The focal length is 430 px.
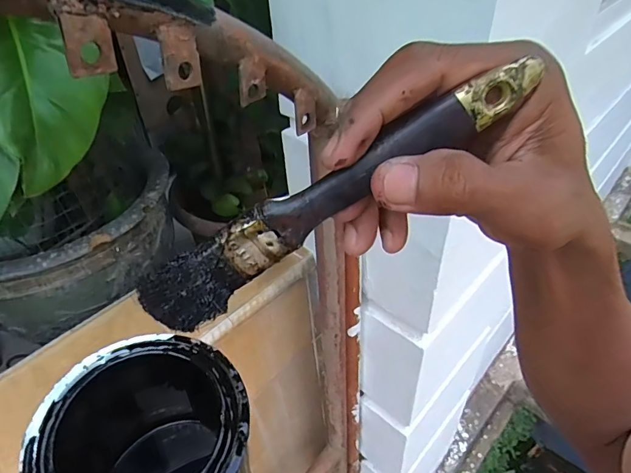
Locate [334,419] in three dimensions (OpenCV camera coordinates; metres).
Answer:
(0.038, 0.363, 0.860)

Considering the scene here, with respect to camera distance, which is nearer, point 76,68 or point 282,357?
point 76,68

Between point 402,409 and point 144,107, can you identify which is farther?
point 144,107

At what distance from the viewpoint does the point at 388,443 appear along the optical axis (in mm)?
953

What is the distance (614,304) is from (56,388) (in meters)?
0.30

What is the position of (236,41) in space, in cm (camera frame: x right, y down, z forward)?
(-5.9, -14.6, 32.4)

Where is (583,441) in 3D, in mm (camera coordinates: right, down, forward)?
(195, 149, 315)

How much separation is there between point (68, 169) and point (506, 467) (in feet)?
5.57

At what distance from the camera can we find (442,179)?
0.15m

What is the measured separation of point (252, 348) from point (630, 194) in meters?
2.29

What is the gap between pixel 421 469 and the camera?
50.11 inches

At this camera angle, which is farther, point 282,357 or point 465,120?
point 282,357

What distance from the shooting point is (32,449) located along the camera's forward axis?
0.645 ft

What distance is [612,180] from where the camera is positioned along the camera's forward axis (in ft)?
7.06

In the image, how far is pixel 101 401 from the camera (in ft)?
1.20

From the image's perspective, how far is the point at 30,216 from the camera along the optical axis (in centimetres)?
68.2

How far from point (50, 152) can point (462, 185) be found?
0.45m

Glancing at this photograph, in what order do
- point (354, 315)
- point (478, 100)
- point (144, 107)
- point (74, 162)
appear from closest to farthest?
point (478, 100) → point (74, 162) → point (354, 315) → point (144, 107)

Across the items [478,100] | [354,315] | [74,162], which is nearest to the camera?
[478,100]

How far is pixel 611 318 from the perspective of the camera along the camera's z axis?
246mm

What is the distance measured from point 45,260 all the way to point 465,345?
735 mm

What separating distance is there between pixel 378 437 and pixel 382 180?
3.129ft

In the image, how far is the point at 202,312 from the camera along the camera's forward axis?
182mm
